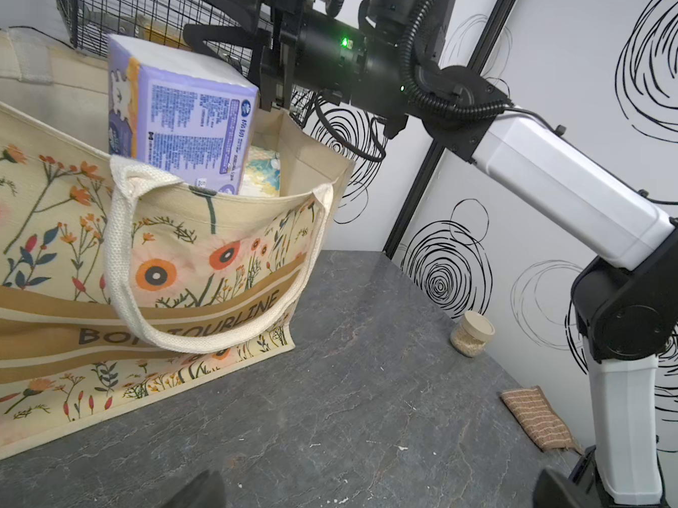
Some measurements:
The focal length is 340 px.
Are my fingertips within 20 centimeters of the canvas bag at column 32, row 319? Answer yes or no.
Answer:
No.
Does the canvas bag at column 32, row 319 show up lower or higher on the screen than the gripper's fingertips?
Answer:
The canvas bag at column 32, row 319 is higher in the image.
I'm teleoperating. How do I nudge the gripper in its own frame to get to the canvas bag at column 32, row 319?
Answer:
The gripper should go 27.9 centimeters left, 5.3 centimeters down and 17.0 centimeters forward.
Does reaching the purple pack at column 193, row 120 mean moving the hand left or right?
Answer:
Going by the photo, left.
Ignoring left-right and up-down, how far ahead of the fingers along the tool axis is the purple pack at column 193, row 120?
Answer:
Close to 23.0 centimeters.
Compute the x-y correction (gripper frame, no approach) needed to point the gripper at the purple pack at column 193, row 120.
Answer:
Shift 14.7 centimeters left and 8.0 centimeters up.
